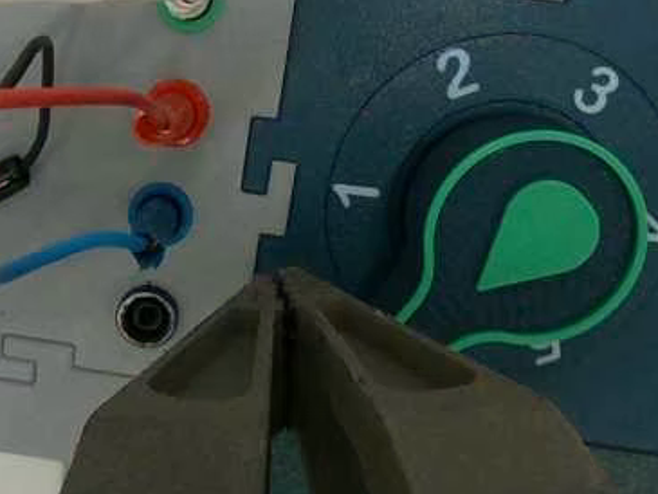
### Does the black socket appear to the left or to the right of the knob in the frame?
Left.

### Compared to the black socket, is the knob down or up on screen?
Up.

